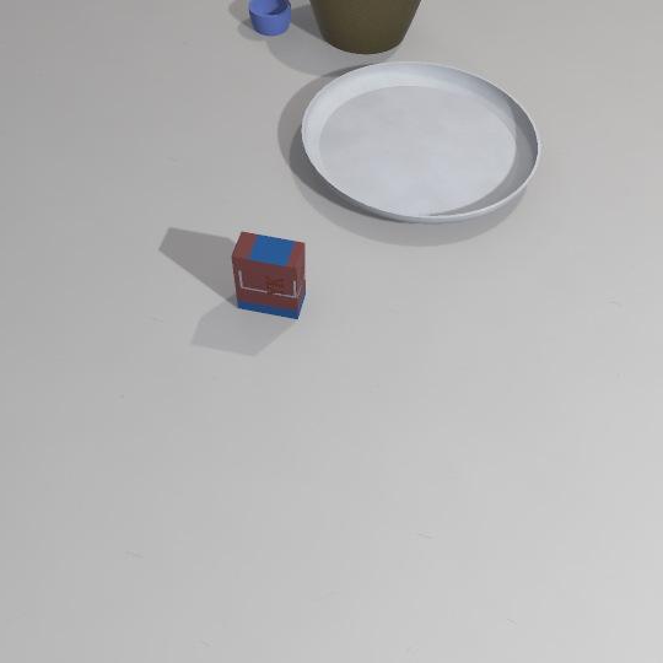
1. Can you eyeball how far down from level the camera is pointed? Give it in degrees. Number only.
54
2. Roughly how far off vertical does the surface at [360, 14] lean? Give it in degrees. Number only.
11
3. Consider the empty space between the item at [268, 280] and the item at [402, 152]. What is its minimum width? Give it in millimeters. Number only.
89
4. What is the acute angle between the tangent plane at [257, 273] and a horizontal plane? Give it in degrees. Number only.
90
